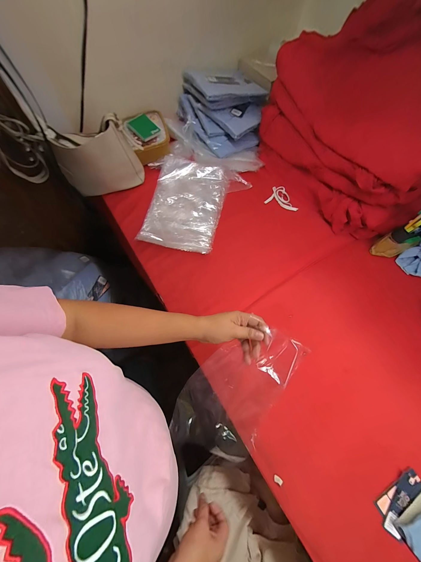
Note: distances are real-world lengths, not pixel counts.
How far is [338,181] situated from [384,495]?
0.80 m

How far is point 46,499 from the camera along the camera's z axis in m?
0.16

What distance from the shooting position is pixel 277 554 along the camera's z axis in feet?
1.78

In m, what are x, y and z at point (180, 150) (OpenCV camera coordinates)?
(-0.114, -0.491, 0.803)

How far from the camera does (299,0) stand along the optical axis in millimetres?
920

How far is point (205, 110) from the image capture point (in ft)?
2.73

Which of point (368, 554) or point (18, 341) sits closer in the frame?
point (18, 341)

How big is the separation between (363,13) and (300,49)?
0.25m

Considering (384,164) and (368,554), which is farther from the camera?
(384,164)

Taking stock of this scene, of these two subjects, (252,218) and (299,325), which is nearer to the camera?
(299,325)

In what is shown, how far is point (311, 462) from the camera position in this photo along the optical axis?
18.99 inches

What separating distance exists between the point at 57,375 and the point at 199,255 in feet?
1.64

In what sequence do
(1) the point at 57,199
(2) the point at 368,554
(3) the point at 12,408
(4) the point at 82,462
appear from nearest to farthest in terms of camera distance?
(3) the point at 12,408 → (4) the point at 82,462 → (2) the point at 368,554 → (1) the point at 57,199

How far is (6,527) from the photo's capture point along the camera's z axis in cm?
13.7

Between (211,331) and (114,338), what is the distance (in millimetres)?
178

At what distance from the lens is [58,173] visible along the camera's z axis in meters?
0.71

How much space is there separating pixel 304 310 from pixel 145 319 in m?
0.46

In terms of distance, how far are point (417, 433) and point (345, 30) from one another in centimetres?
122.1

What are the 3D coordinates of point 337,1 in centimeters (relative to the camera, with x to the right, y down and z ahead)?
(58.8, -129.8, 98.9)

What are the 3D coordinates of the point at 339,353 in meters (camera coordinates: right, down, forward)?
(0.334, 0.188, 0.552)

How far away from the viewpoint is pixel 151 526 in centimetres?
22.9

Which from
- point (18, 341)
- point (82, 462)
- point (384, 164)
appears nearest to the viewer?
point (82, 462)

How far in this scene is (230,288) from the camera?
0.65m
